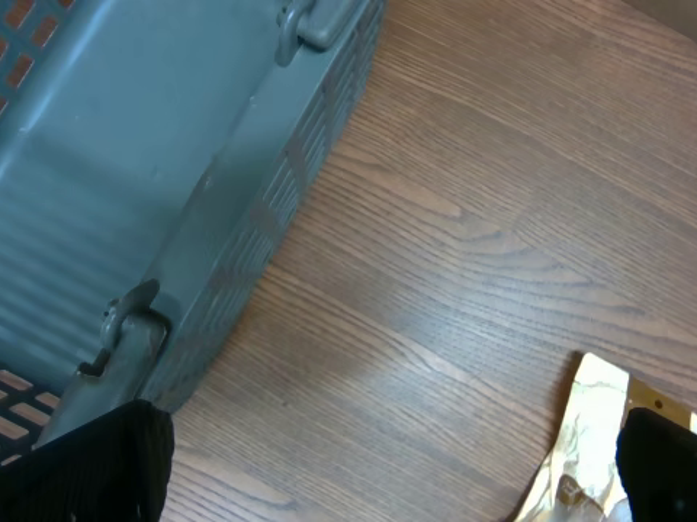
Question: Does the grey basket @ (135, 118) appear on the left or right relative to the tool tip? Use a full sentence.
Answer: Relative to my fingers, the grey basket @ (135, 118) is on my left.

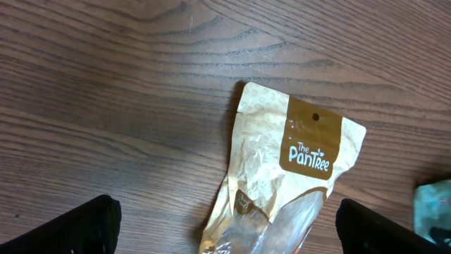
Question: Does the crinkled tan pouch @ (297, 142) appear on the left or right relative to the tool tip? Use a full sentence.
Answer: Relative to my fingers, the crinkled tan pouch @ (297, 142) is on my right.

